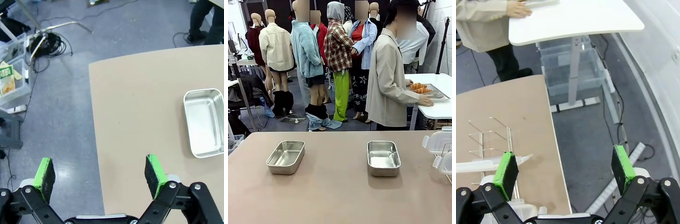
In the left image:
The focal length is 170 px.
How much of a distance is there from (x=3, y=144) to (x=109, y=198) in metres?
1.310

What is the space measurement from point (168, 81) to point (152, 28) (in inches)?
51.73

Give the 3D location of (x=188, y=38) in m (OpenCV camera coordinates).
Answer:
(0.749, -0.717, 1.432)

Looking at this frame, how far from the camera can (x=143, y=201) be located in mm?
430

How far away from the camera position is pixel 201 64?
0.497m

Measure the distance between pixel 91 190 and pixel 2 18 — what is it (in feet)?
7.826

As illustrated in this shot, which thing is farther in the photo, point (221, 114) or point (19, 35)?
point (19, 35)

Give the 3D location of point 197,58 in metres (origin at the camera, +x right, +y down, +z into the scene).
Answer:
(0.290, -0.181, 0.505)

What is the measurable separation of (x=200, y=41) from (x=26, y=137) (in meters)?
1.960

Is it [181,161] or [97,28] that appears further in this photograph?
[97,28]

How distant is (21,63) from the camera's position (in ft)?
5.196

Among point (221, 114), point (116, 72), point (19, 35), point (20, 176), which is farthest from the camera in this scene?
point (19, 35)

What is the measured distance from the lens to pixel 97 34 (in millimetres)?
1641

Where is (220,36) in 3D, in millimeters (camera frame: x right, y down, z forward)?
(818, -568, 1012)

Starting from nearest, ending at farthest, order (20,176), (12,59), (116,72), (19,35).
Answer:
(116,72), (20,176), (12,59), (19,35)

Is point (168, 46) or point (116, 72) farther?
point (168, 46)

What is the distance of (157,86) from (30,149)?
1378 millimetres

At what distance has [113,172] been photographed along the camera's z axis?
0.465 meters

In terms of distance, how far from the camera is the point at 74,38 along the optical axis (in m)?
1.683

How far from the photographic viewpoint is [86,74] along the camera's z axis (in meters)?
1.538

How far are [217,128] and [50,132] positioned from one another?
1.349 meters

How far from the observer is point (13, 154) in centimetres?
147.7

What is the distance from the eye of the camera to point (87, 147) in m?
1.360
